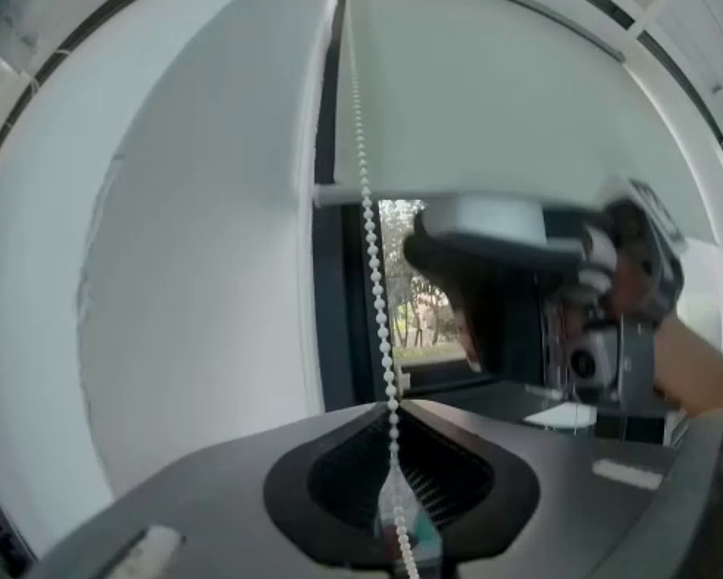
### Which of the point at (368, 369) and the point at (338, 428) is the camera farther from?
The point at (368, 369).

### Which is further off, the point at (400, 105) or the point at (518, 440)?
The point at (400, 105).

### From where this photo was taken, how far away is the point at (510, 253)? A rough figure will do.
Approximately 84 mm.

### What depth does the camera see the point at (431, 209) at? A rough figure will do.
Approximately 99 mm.

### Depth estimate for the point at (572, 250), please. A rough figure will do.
Approximately 72 mm.

